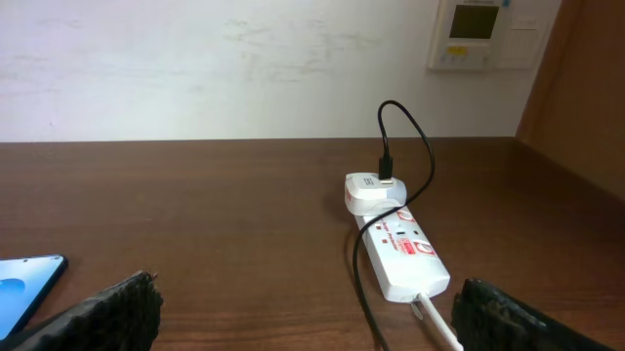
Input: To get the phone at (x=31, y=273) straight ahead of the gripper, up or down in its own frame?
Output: Move down.
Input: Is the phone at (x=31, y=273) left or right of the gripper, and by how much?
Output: It comes to 26.4 cm to the left.
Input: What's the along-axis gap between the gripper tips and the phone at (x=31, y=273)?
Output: Approximately 15.8 cm.
